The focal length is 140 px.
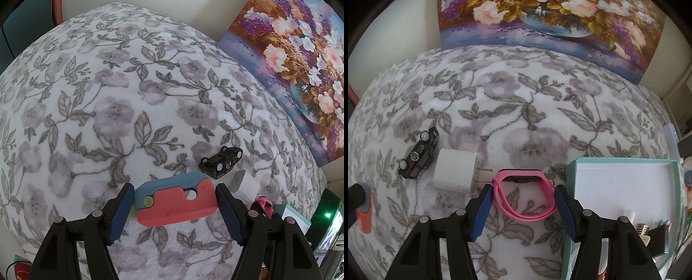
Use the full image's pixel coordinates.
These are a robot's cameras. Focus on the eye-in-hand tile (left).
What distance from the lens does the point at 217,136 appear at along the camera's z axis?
224 millimetres

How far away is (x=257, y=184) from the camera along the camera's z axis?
0.188 meters

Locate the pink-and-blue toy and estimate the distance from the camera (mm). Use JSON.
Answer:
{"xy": [175, 198], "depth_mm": 106}

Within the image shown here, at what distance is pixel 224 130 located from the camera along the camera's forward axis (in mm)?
231

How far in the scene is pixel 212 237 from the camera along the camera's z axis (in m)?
0.168

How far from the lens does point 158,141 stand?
19.6 centimetres

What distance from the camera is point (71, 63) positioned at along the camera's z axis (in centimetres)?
20.2

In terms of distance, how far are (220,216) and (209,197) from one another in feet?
0.365

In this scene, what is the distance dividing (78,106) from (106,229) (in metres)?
0.195

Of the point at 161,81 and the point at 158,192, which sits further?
the point at 161,81

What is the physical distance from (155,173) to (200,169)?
65 mm

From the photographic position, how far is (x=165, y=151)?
7.62 inches

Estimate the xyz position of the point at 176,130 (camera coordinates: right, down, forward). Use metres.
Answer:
(0.006, -0.013, 0.208)

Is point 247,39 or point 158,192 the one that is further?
point 247,39

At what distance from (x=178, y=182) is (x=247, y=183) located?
12.9 centimetres

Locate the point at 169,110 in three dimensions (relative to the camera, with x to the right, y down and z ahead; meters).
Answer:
(-0.004, -0.044, 0.214)

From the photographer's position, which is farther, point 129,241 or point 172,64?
point 172,64

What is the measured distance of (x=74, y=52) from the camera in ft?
0.699
